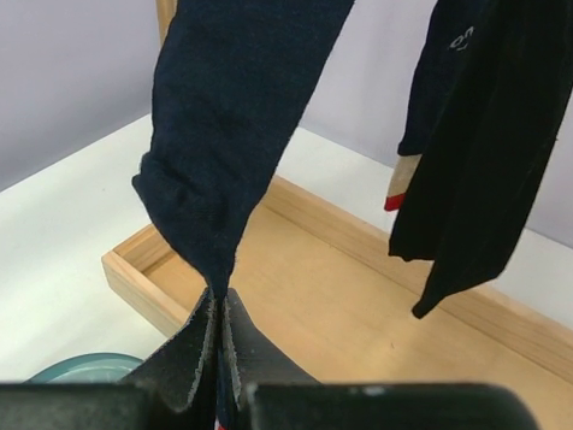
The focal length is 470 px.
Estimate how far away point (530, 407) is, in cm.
42.5
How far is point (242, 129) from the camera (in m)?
0.136
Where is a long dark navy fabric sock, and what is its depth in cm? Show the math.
Pixel: (264, 10)
Edges: (159, 59), (298, 121)
Span in the image = √((298 − 159)² + (121 − 59)²) = 152 px
Actual span ≈ 4.6 cm
Distance = focal length × actual span ÷ span in the image = 470 × 4.6 ÷ 152 = 14.2 cm
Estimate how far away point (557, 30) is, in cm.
18.7
